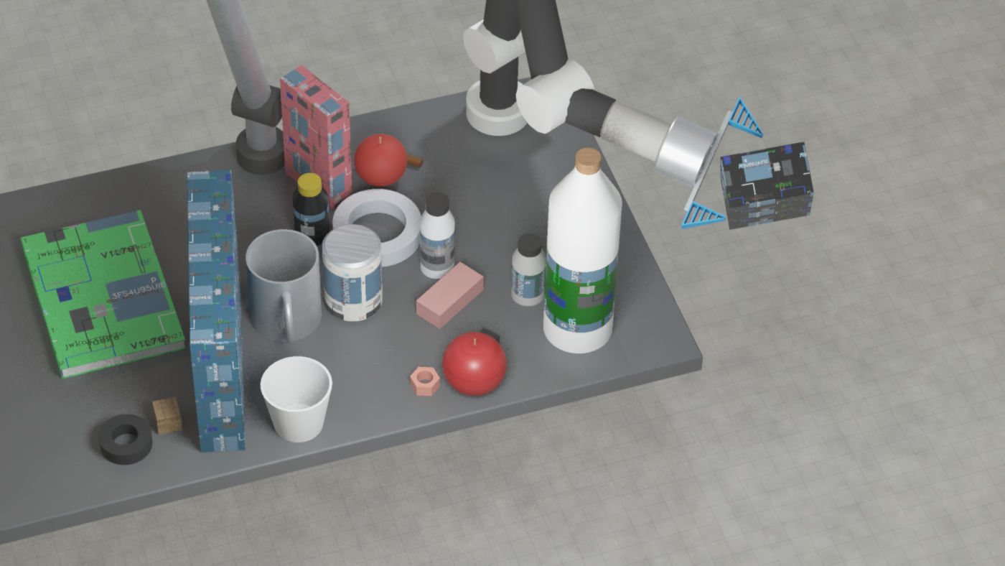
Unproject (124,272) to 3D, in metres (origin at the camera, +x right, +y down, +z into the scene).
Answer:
(-0.484, -0.013, 3.484)

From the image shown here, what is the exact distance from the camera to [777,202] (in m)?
3.254

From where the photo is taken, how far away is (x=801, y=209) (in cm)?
333.2

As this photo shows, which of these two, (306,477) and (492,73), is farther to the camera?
(306,477)

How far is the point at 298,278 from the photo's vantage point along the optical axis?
3473mm

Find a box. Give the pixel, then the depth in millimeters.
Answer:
(215, 311), 3196 millimeters

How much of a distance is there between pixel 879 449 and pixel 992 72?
0.881 metres

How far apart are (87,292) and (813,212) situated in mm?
1502

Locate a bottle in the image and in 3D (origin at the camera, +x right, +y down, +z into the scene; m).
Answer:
(528, 271), at (0.033, -0.015, 3.433)

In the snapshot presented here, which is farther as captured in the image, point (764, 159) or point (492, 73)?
point (492, 73)

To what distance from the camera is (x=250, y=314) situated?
11.327 ft

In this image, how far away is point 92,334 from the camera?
341.5 centimetres

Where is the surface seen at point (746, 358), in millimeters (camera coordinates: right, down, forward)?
(388, 119, 4321)

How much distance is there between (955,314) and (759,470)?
1.525 ft

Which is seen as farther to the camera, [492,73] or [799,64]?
[799,64]

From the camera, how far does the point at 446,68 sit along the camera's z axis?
4.741 meters

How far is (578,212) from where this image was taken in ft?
10.672

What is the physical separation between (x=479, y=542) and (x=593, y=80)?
39.60 inches

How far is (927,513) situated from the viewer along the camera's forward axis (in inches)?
162.42
